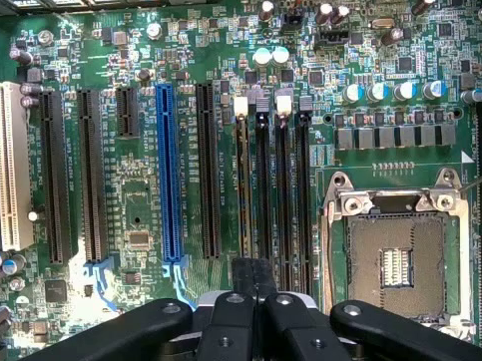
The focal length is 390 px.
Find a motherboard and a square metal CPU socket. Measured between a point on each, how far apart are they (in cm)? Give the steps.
Motherboard: pixel (157, 145), depth ≈ 21.1 cm
Square metal CPU socket: pixel (396, 249), depth ≈ 20.5 cm
Gap across the image ≈ 13.8 cm
Depth gap = 21.1 - 20.5 = 0.6 cm
Total distance = sqrt(gap across the image^2 + depth gap^2) = sqrt(13.8^2 + 0.6^2) = 13.8 cm
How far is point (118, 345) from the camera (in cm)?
9.0
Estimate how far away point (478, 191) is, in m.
0.20
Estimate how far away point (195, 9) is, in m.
0.21
